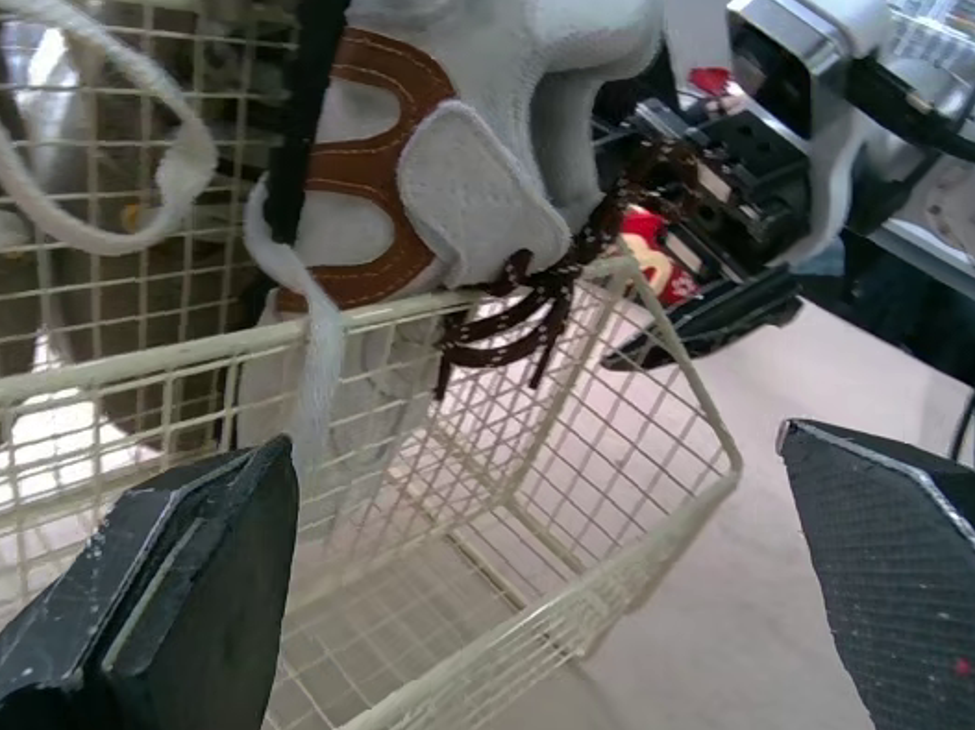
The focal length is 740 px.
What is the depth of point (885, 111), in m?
0.224
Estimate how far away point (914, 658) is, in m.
0.072
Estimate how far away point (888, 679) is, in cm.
7.7
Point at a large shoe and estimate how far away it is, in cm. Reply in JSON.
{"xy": [450, 165], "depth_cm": 15.5}
